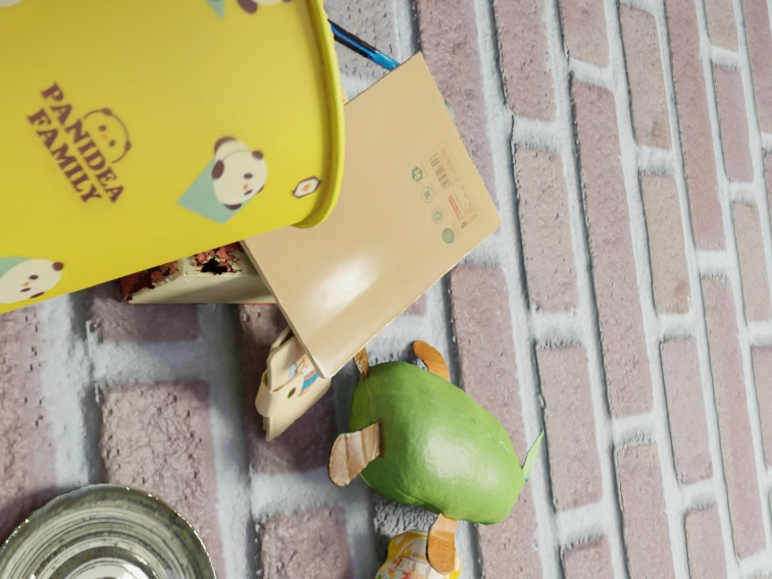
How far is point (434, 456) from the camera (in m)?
0.724
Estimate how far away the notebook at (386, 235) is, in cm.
65.9
